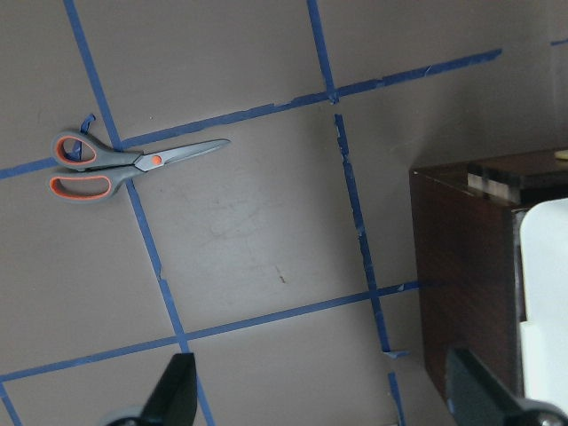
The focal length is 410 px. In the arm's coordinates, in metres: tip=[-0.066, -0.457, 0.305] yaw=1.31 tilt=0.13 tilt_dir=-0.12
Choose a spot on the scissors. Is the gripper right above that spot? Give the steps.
Scissors: at (103, 169)
Going straight down, the gripper lands at: (292, 199)
Error right in the image ~ -0.208 m
Error up in the image ~ 0.036 m
Image right, in the arm's axes = (cos(yaw), sin(yaw)) = (cos(1.31), sin(1.31)) = (0.258, 0.966)
Image up, in the arm's axes = (-sin(yaw), cos(yaw)) = (-0.966, 0.258)
Move = error right * image right + error up * image up = -0.208 * (0.258, 0.966) + 0.036 * (-0.966, 0.258) = (-0.088, -0.192) m
Target = tip + move = (-0.066, -0.457) + (-0.088, -0.192) = (-0.154, -0.649) m
Length of the move = sqrt((-0.088)**2 + (-0.192)**2) = 0.211 m
Lined up (within 0.02 m)? 0.211 >= 0.02, so no
